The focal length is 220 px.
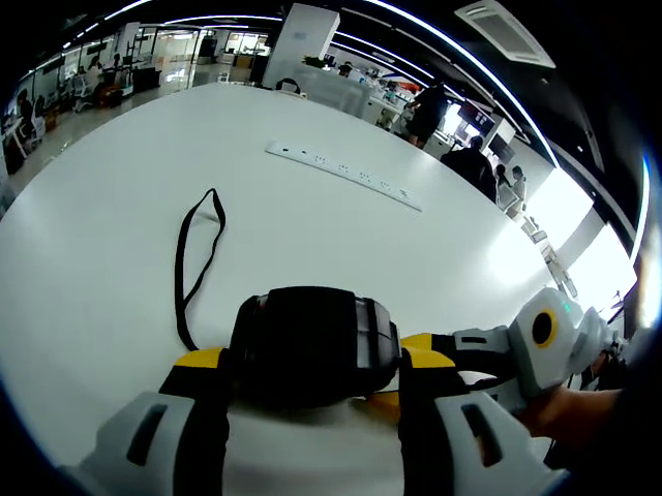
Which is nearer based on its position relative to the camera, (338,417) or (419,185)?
(338,417)

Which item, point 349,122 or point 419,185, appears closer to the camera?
point 419,185

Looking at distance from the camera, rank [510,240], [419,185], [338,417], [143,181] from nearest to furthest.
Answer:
[338,417] < [143,181] < [419,185] < [510,240]

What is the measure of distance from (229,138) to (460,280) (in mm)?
440

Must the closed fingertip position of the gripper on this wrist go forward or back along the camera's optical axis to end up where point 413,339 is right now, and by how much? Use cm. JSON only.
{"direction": "forward", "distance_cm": 4.3}

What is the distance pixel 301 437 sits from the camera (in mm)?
107

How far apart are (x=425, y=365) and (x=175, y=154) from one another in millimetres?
361

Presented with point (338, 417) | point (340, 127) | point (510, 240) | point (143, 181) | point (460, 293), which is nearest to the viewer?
point (338, 417)

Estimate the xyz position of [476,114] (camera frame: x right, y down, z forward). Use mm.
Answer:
(2322, -2092, 2197)

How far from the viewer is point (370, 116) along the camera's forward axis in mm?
2441

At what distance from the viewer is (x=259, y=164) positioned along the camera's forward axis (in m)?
0.28

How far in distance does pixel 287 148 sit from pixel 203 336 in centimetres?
32.5

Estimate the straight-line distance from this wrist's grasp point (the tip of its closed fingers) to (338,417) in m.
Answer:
0.06

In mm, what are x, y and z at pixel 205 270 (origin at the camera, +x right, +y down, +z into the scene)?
(-95, 15, 159)

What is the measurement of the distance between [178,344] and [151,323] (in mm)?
27

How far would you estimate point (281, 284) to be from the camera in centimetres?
18.1

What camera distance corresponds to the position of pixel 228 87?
58.3cm

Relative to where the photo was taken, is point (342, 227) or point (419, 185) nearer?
point (342, 227)

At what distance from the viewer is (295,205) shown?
0.25 m

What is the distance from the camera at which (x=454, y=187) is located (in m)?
0.65

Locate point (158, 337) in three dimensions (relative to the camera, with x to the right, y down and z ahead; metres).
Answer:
(-0.116, 0.060, 0.114)

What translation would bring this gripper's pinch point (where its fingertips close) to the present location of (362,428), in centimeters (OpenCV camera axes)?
(2.6, 7.3, 0.6)

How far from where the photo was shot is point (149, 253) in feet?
0.48

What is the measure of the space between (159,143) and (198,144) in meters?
0.07

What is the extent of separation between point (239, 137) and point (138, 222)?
0.24 m

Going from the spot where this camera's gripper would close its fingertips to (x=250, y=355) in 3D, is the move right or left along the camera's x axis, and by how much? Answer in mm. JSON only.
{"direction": "left", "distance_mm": 34}

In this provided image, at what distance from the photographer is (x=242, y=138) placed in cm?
32.2
